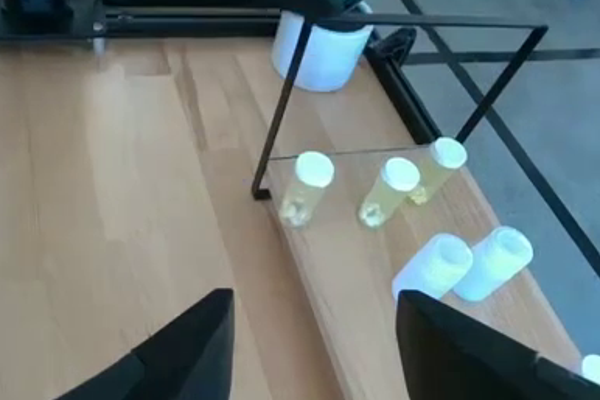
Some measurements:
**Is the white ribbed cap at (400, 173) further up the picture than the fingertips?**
Yes

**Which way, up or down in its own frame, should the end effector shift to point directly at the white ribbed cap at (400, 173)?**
Down

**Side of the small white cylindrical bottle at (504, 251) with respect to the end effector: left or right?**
Right

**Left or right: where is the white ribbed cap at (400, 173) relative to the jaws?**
Right

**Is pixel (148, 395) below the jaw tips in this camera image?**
Yes

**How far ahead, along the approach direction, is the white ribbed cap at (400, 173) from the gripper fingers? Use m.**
0.262 m

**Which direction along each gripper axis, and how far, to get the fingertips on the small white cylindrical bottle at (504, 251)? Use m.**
0.153 m to the right / 0.080 m down / 0.225 m forward

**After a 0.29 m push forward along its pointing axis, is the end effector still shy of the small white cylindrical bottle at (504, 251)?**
No

